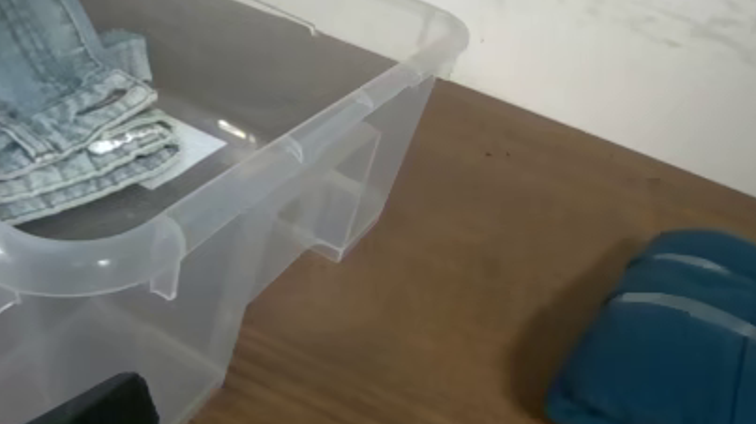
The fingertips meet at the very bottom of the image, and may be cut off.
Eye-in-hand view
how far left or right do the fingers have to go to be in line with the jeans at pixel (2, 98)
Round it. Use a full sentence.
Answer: The side offset from the fingertips to the jeans at pixel (2, 98) works out to 10 in left.
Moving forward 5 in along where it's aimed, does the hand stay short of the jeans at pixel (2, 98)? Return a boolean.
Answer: True
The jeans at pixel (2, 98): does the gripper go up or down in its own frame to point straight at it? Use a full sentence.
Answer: In the gripper's own frame, pointing straight at the jeans at pixel (2, 98) requires the gripper to move down.
